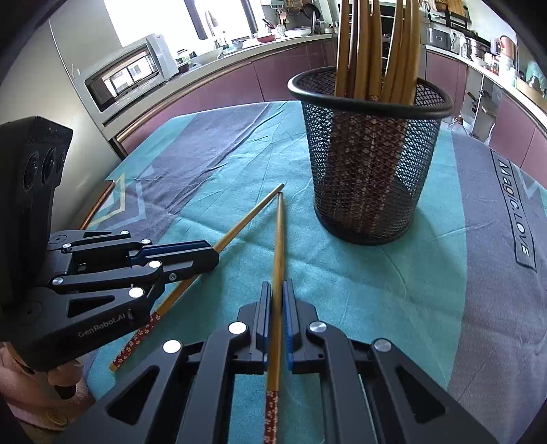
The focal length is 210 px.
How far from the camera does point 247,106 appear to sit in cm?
29.4

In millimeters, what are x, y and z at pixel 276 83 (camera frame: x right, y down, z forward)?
(16, -860, 959)

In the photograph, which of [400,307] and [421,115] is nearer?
[421,115]

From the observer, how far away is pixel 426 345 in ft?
0.281

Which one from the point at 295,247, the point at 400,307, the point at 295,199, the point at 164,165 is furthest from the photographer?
the point at 164,165

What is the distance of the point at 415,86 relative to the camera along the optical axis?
7.9 centimetres

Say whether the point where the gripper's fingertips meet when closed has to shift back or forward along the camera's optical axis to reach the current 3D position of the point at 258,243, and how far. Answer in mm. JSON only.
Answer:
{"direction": "forward", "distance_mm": 25}

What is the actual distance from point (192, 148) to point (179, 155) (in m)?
0.023

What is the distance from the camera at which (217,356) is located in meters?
0.062

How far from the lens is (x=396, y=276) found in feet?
0.379

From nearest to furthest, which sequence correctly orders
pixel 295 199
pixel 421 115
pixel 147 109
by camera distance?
pixel 421 115 < pixel 295 199 < pixel 147 109

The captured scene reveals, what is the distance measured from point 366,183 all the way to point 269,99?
112.1cm

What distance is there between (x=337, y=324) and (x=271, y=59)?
1251 millimetres

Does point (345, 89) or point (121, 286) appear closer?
point (121, 286)

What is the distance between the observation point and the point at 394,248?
0.416 feet

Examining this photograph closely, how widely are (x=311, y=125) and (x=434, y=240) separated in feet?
0.384

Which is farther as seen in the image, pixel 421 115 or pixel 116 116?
pixel 116 116

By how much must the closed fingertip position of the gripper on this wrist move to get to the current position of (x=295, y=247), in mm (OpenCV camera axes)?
(14, -28, 16)

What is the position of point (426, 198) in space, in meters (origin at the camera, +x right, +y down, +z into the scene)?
(0.128, -0.031, 0.141)

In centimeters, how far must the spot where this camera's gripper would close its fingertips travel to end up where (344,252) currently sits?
5.3

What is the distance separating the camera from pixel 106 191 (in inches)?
11.05

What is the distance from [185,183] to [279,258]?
0.156 meters

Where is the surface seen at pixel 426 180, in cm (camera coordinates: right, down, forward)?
(13.9, -5.1, 15.1)

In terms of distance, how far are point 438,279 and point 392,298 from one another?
1.48 inches

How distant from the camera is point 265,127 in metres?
0.251

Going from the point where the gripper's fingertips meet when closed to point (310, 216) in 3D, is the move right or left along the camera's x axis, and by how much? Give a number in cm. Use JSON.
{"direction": "right", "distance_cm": 2.6}

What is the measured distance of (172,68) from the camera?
0.593 meters
